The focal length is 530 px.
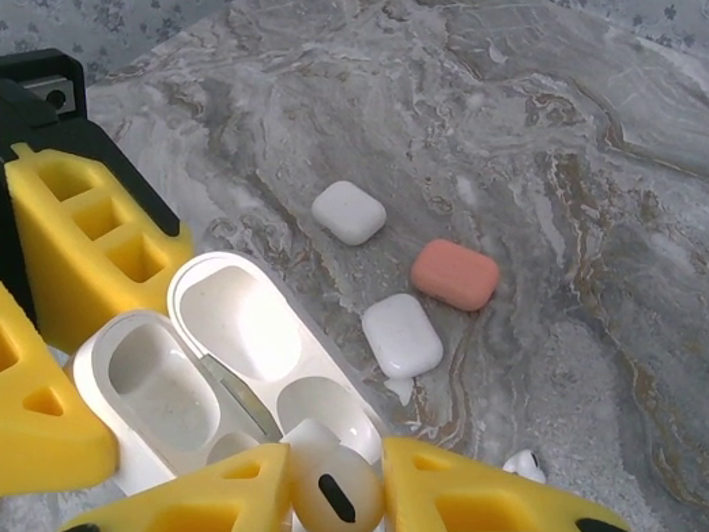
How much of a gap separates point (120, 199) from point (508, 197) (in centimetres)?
36.8

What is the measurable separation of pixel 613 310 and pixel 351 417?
1.050ft

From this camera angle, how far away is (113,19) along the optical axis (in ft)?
2.152

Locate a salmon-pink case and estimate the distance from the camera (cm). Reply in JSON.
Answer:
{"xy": [456, 274], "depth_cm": 38.2}

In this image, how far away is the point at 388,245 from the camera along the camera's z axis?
42.9cm

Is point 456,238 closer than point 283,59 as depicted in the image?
Yes

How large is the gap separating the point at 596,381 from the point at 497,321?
0.073 meters

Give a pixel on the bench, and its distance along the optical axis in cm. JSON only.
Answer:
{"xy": [574, 142], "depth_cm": 46.1}

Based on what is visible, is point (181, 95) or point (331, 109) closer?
point (331, 109)

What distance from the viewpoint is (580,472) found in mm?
320

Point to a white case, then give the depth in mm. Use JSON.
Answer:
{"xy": [349, 210], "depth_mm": 429}

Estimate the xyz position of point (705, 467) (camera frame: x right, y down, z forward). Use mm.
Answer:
(202, 116, 312)

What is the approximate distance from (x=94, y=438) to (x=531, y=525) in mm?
73

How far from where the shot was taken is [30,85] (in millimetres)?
140

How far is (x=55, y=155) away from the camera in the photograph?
11.7 cm

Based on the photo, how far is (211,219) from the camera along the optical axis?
1.548 feet

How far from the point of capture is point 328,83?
21.73 inches

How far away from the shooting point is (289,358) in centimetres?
10.5

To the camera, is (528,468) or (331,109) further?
(331,109)

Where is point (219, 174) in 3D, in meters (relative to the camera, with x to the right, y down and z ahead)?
(-0.129, -0.087, 0.501)
